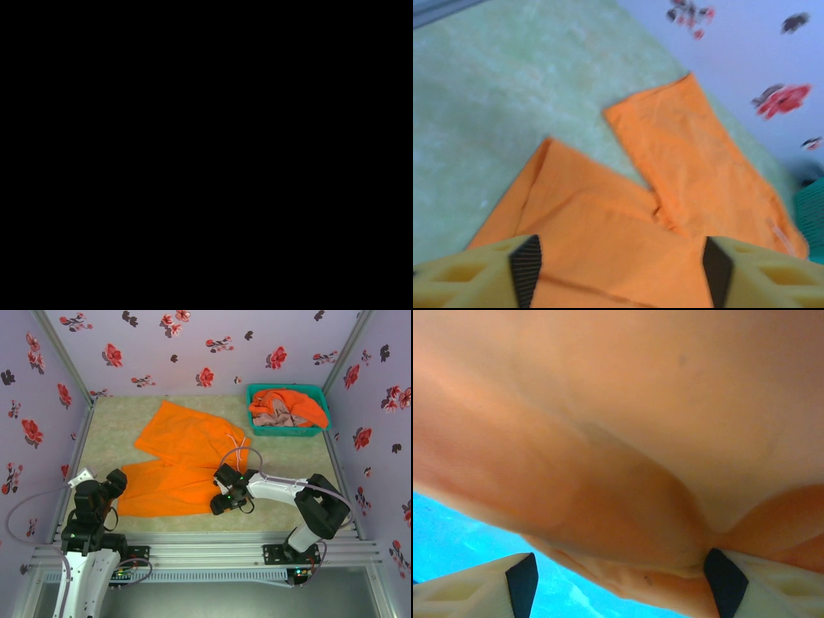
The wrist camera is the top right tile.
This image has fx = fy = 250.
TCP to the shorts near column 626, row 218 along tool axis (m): 0.188
